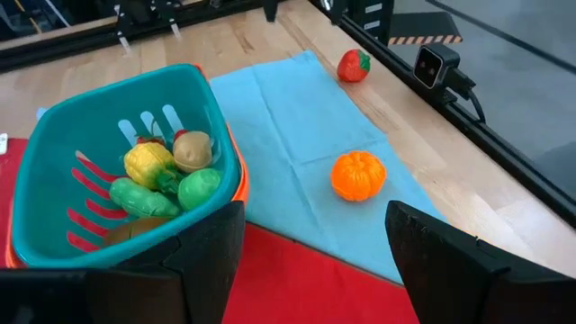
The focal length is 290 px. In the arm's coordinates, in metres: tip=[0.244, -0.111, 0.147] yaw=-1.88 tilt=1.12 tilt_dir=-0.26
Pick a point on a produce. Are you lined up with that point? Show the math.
Produce: pixel (145, 202)
Spot straight below the gripper: below the picture
Error right in the picture: about -0.168 m
Error up in the picture: about 0.110 m
Picture right, in the arm's axes = (cos(yaw), sin(yaw)) = (cos(-1.88), sin(-1.88)) = (-0.304, -0.953)
Picture up, in the arm's axes = (-sin(yaw), cos(yaw)) = (0.953, -0.304)
Move = error right * picture right + error up * picture up = -0.168 * (-0.304, -0.953) + 0.110 * (0.953, -0.304) = (0.156, 0.127) m
New position = tip + move = (0.244, -0.111) + (0.156, 0.127) = (0.400, 0.016) m
Distance to move = sqrt(0.156^2 + 0.127^2) = 0.201 m
Lined up (within 0.02 m)? 0.201 >= 0.02, so no
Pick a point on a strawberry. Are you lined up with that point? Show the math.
Strawberry: pixel (355, 62)
Spot straight below the gripper: below the picture
Error right in the picture: about 0.067 m
Error up in the picture: about 0.323 m
Picture right, in the arm's axes = (cos(yaw), sin(yaw)) = (cos(-1.88), sin(-1.88)) = (-0.304, -0.953)
Picture up, in the arm's axes = (-sin(yaw), cos(yaw)) = (0.953, -0.304)
Move = error right * picture right + error up * picture up = 0.067 * (-0.304, -0.953) + 0.323 * (0.953, -0.304) = (0.287, -0.162) m
New position = tip + move = (0.244, -0.111) + (0.287, -0.162) = (0.531, -0.273) m
Distance to move = sqrt(0.287^2 + (-0.162)^2) = 0.330 m
Lined up (within 0.02 m)? 0.330 >= 0.02, so no
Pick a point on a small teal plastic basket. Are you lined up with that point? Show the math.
Small teal plastic basket: pixel (83, 139)
Spot straight below the gripper: below the picture
Error right in the picture: about -0.249 m
Error up in the picture: about 0.178 m
Picture right, in the arm's axes = (cos(yaw), sin(yaw)) = (cos(-1.88), sin(-1.88)) = (-0.304, -0.953)
Picture up, in the arm's axes = (-sin(yaw), cos(yaw)) = (0.953, -0.304)
Move = error right * picture right + error up * picture up = -0.249 * (-0.304, -0.953) + 0.178 * (0.953, -0.304) = (0.245, 0.183) m
New position = tip + move = (0.244, -0.111) + (0.245, 0.183) = (0.489, 0.072) m
Distance to move = sqrt(0.245^2 + 0.183^2) = 0.306 m
Lined up (within 0.02 m)? 0.306 >= 0.02, so no
